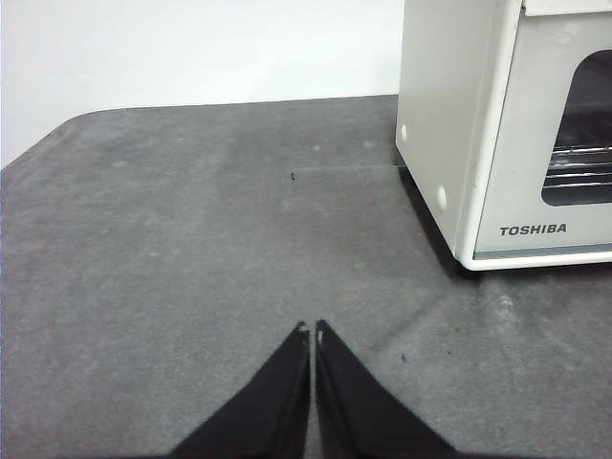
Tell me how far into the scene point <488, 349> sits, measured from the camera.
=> around 26.2cm
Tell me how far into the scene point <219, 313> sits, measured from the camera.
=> around 30.0cm
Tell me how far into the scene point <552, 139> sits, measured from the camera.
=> around 23.5cm
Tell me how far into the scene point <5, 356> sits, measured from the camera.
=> around 27.7cm
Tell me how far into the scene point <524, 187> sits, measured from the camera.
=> around 25.1cm
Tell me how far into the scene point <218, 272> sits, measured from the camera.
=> around 33.9cm
